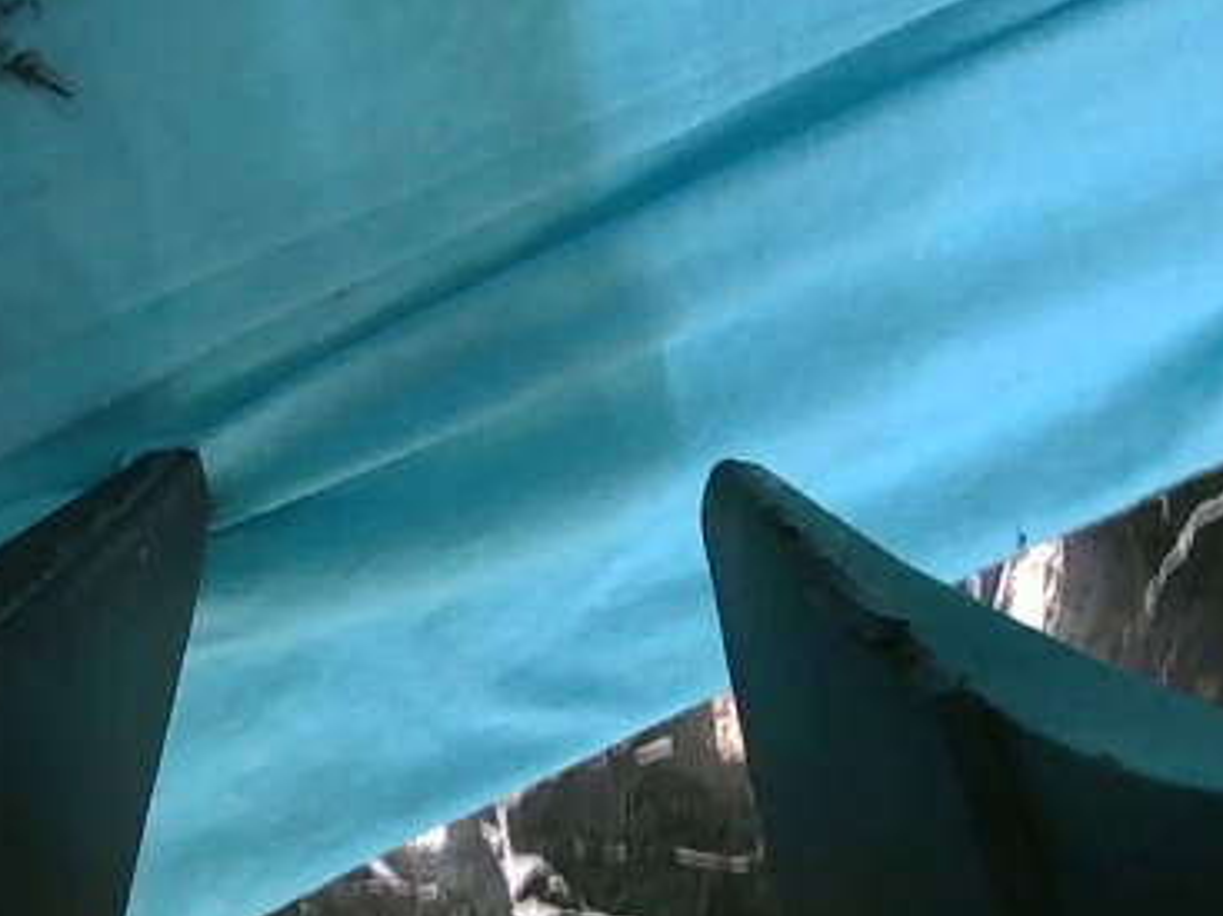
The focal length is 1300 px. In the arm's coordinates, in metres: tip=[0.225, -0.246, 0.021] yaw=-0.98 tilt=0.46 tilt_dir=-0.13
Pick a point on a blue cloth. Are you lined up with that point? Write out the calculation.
Blue cloth: pixel (868, 4)
Spot straight below the gripper: (420, 446)
Error right in the picture ≈ 0.053 m
Error up in the picture ≈ 0.050 m
Picture right, in the arm's axes = (cos(yaw), sin(yaw)) = (cos(-0.98), sin(-0.98)) = (0.557, -0.830)
Picture up, in the arm's axes = (-sin(yaw), cos(yaw)) = (0.830, 0.557)
Move = error right × picture right + error up × picture up = 0.053 × (0.557, -0.830) + 0.050 × (0.830, 0.557) = (0.071, -0.016) m
Target = tip + move = (0.225, -0.246) + (0.071, -0.016) = (0.296, -0.262) m
Distance to move = √(0.071² + (-0.016)²) = 0.073 m
Lined up (within 0.02 m)? 0.073 ≥ 0.02, so no
